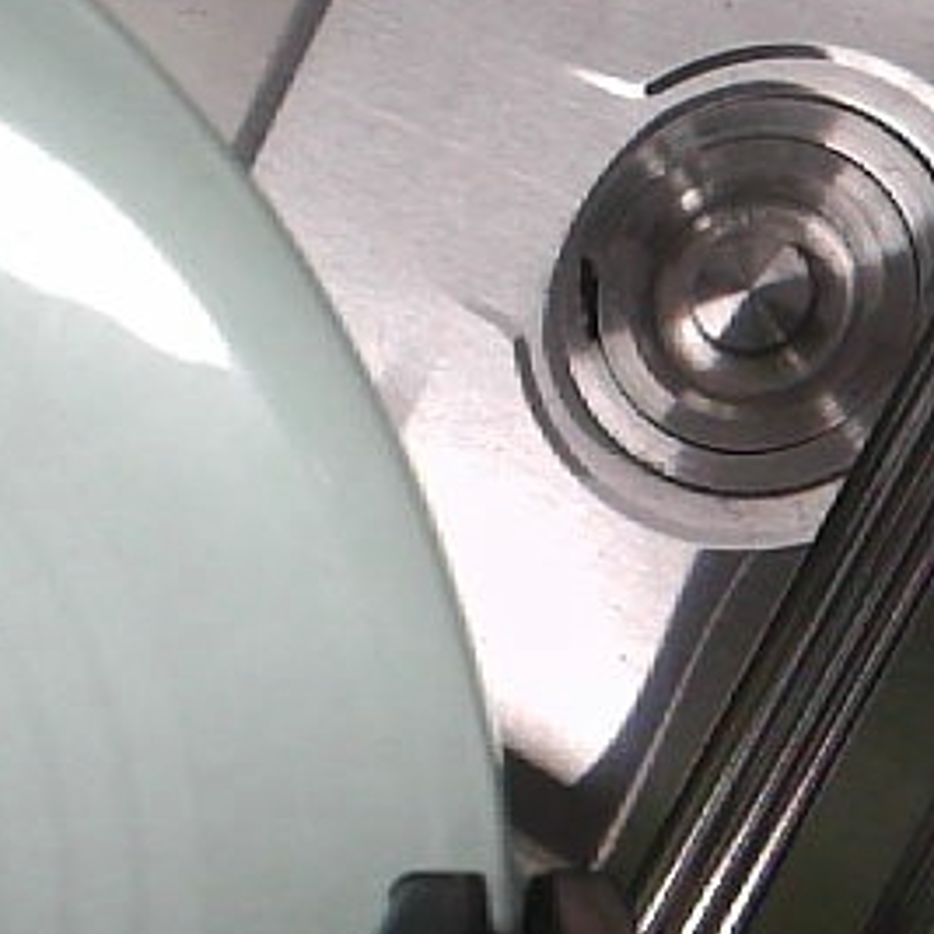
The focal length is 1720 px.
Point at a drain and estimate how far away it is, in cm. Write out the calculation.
Pixel: (729, 334)
Opposite edges: (647, 519), (824, 93)
Span in pixels = sqrt((824 - 647)^2 + (519 - 93)^2) = 461 px
True span ≈ 11.6 cm
Depth = focal length * true span / span in pixels = 1720 * 11.6 / 461 = 43.3 cm
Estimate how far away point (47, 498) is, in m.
0.141
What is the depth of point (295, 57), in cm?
49.7
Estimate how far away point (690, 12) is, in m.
0.450
